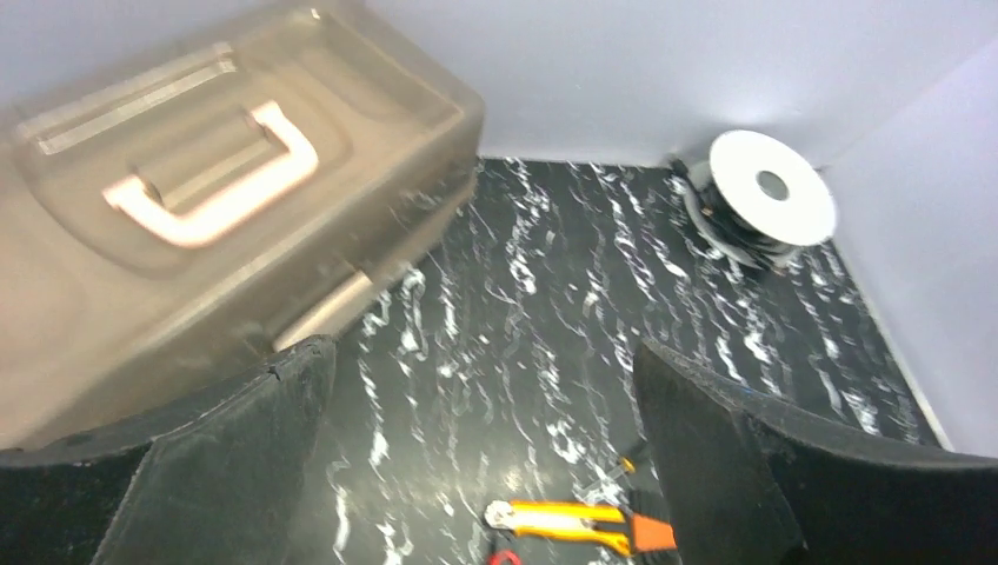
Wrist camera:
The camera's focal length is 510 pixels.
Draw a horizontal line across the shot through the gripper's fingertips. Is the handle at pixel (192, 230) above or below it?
Above

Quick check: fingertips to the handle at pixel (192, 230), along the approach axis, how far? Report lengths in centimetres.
Roughly 13.4 cm

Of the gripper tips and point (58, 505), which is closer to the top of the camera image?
The gripper tips

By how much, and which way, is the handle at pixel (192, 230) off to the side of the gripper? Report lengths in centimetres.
Left: 17.3 cm

